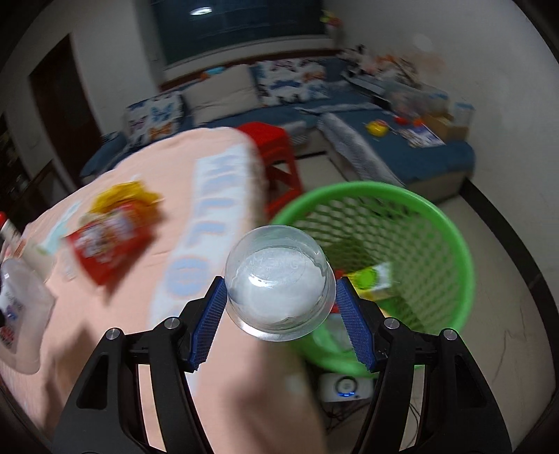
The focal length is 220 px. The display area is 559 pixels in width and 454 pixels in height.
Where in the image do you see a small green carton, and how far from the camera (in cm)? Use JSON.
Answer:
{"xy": [372, 279], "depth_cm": 34.3}

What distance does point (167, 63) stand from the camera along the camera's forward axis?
1.78 m

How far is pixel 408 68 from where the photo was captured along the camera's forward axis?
1.07 m

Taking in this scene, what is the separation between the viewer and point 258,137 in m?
0.83

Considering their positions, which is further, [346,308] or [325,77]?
[325,77]

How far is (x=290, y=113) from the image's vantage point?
55.34 inches

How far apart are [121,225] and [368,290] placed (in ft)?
1.24

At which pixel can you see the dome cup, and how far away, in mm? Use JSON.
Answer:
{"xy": [280, 283], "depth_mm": 97}

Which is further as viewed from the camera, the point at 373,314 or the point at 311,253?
the point at 311,253

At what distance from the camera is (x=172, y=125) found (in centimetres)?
152.0

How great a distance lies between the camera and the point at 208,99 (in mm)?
1527

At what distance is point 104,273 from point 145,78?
7.222ft

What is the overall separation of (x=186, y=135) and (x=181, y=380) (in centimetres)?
52.5

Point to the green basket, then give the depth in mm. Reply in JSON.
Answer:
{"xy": [451, 224], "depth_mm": 233}

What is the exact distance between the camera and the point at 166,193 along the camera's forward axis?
31.7 centimetres

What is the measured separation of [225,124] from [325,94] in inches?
34.78

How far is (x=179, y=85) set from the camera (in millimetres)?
1675

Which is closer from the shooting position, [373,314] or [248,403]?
[373,314]

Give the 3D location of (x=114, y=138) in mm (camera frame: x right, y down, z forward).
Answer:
(-1512, -789, 1387)

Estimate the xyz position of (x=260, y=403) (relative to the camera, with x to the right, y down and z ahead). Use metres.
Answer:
(-0.016, 0.133, 0.119)
